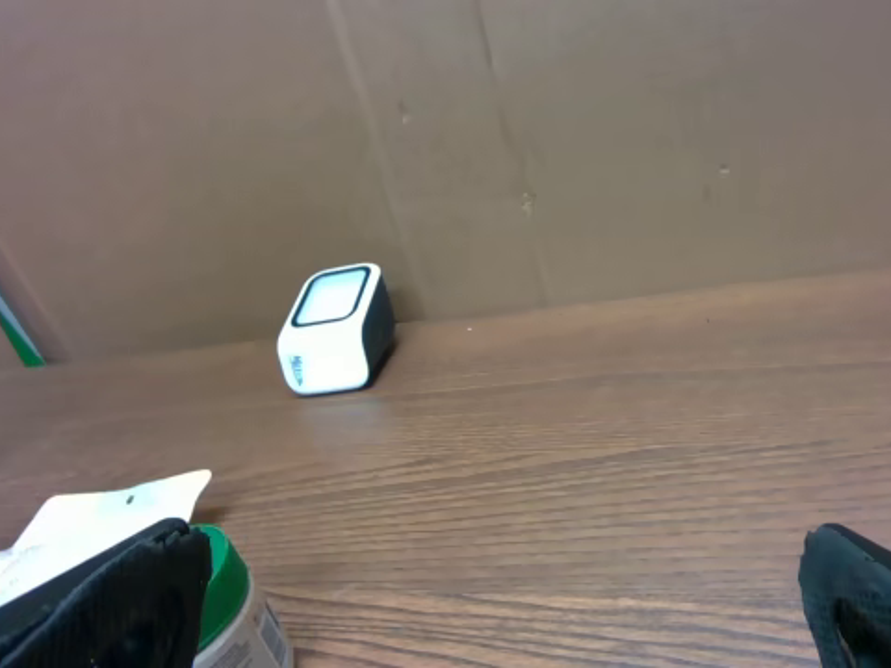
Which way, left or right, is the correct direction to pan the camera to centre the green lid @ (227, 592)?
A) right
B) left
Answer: B) left
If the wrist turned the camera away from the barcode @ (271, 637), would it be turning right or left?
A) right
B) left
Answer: A) right
